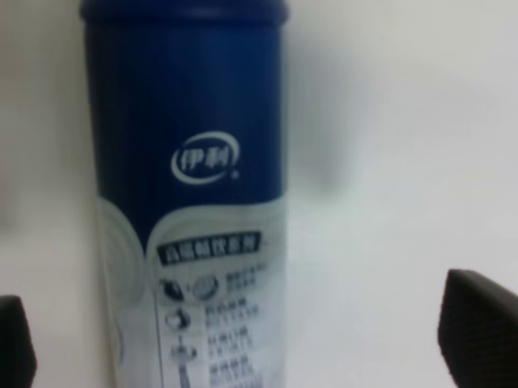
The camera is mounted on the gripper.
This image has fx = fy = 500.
> With a dark bar growing down from the image's top, would the bottle at x=184, y=72 stay uncovered longer than the white oval logo?
(a) yes
(b) no
(b)
> If a horizontal line swept down the image from its top edge, which would it touch first, the bottle at x=184, y=72 or the white oval logo?
(a) the white oval logo
(b) the bottle
(b)
